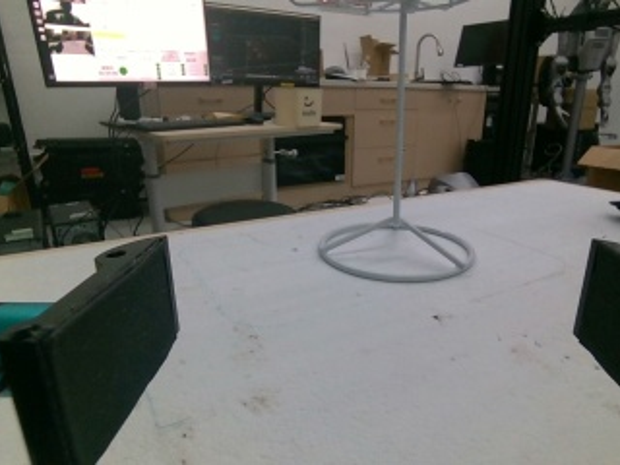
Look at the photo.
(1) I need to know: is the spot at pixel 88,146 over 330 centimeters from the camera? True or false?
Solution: false
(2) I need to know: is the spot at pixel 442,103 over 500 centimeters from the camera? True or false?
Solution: false
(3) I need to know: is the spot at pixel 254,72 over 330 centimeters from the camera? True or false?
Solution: false
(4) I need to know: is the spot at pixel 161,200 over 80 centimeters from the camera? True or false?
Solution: true
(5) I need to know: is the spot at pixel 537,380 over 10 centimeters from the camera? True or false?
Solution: true
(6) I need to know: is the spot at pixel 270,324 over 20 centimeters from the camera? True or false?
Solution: true
